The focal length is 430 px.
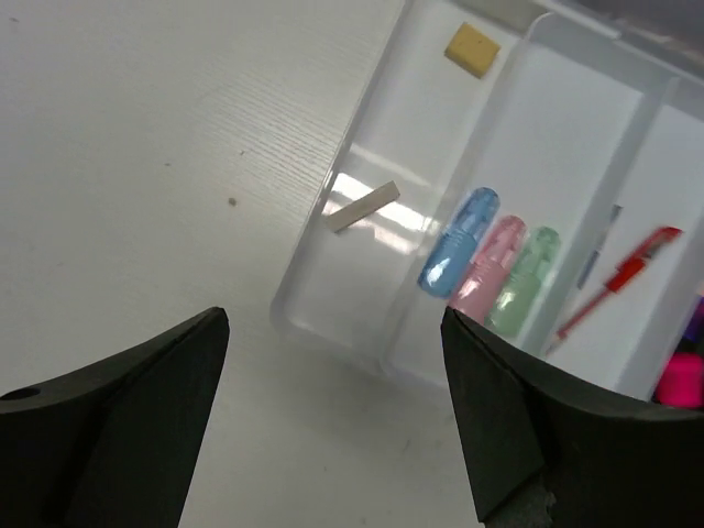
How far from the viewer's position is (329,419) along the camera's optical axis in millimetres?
333

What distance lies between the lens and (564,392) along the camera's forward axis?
0.257ft

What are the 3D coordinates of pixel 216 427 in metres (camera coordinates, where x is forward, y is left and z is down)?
(0.334, 0.106, 0.122)

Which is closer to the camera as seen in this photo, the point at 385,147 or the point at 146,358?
the point at 146,358

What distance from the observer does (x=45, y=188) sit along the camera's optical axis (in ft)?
1.056

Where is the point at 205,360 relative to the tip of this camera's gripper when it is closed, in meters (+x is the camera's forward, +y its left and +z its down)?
(-0.024, 0.037, 0.010)

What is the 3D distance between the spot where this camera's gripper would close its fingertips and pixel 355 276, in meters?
0.176

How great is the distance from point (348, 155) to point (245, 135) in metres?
0.077

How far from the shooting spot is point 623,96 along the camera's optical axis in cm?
31.2

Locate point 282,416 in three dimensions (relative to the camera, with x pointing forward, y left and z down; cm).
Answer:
(33.3, 5.4, 11.3)

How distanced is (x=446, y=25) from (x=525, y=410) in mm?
311

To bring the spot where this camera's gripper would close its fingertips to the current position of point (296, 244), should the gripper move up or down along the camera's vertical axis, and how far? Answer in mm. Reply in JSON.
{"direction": "up", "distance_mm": 35}

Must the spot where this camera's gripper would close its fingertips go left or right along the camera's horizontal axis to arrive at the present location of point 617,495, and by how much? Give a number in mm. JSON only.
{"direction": "right", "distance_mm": 41}

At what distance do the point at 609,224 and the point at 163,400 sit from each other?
319 mm

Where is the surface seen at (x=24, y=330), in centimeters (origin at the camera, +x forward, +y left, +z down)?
(32.9, 25.3, 4.6)

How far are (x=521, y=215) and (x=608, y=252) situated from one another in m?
0.072

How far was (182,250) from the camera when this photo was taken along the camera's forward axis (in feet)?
1.065

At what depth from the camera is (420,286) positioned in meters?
0.318

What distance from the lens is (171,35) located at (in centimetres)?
31.4

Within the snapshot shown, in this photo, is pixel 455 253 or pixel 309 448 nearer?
pixel 455 253

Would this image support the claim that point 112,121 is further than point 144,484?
Yes

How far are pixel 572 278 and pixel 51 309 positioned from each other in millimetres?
393

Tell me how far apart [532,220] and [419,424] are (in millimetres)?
177

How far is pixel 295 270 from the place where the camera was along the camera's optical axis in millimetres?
324

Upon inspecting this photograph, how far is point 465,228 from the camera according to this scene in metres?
0.309
